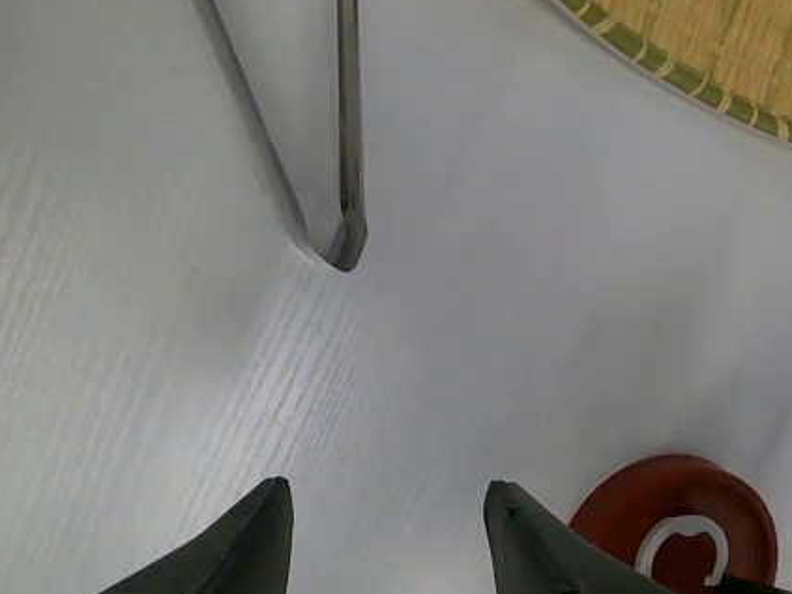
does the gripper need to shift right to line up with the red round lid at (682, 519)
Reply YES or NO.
YES
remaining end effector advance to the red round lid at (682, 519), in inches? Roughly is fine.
approx. 4 inches
